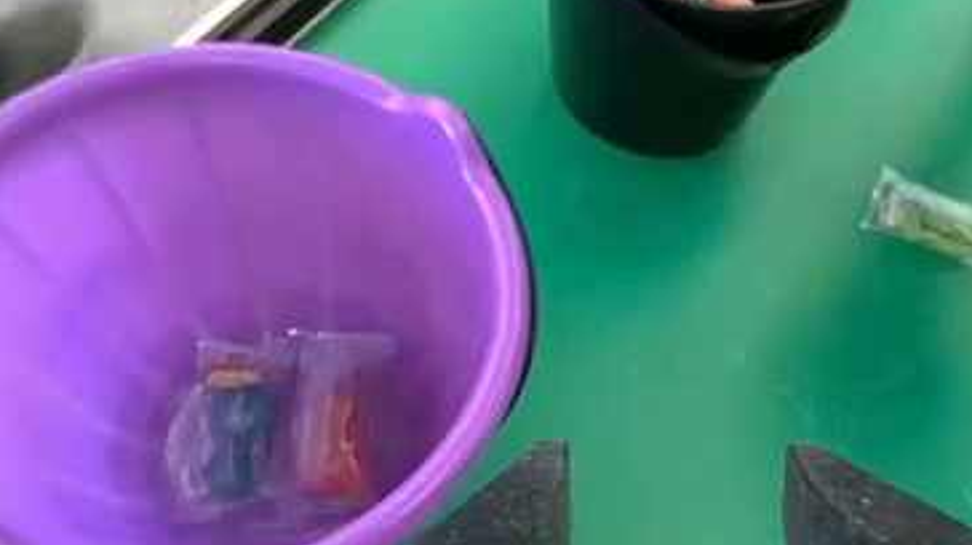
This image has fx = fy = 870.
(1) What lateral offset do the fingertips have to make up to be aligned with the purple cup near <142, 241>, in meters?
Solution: About 0.168 m to the left, I think.
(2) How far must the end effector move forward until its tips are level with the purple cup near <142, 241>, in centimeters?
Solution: 19.0 cm in the pointing direction.
